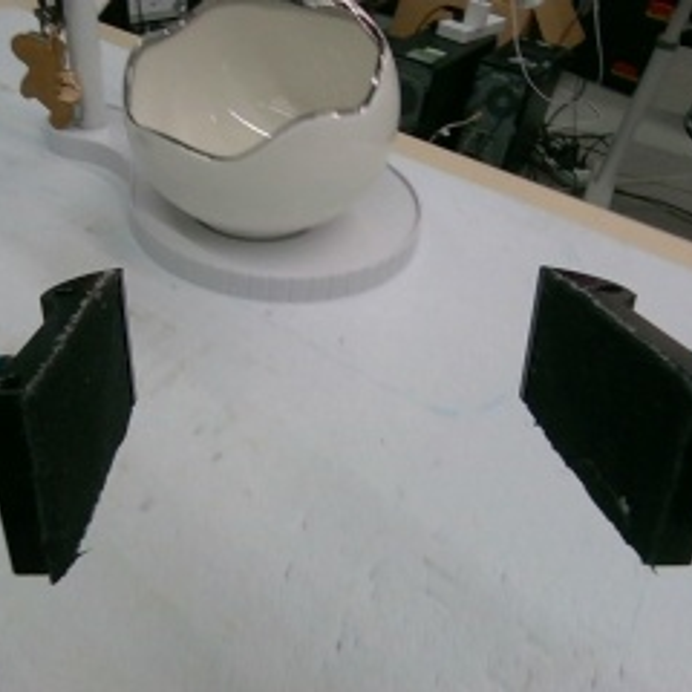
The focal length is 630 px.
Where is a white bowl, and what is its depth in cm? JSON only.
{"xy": [263, 85], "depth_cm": 35.3}
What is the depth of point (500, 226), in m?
0.379
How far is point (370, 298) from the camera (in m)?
0.316
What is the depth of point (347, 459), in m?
0.240
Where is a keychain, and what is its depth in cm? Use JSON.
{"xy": [53, 82], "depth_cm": 37.8}
